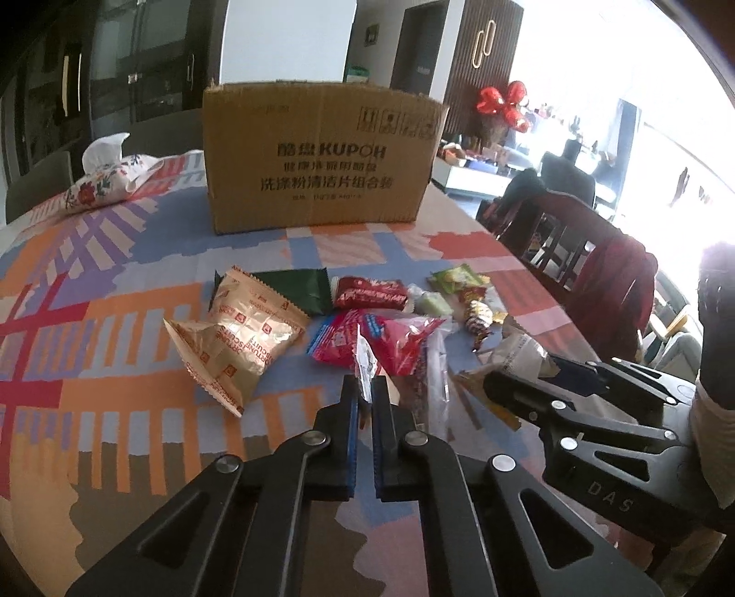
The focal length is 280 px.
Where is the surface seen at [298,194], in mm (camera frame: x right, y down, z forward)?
(-63, -112, 249)

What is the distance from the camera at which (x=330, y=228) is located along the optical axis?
0.283 metres

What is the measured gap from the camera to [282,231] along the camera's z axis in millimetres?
269

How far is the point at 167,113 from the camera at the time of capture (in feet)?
2.874

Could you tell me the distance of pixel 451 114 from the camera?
1945mm

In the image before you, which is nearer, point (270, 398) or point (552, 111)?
point (270, 398)

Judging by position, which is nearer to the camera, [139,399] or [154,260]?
[139,399]

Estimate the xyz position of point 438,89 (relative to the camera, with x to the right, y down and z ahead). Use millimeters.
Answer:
(656, -1952, 1844)

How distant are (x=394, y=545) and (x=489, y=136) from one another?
2.830 metres

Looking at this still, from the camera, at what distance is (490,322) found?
7.83 inches

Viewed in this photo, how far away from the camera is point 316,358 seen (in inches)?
6.31

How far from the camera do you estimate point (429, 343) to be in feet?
0.564

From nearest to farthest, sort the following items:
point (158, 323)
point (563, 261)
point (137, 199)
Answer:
point (158, 323)
point (137, 199)
point (563, 261)

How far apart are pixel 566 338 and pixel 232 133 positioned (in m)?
0.351

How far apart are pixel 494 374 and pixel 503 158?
2.733m

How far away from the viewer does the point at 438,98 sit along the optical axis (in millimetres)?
1883

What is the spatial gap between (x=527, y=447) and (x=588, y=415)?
2.86 inches

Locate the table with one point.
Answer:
(115, 368)
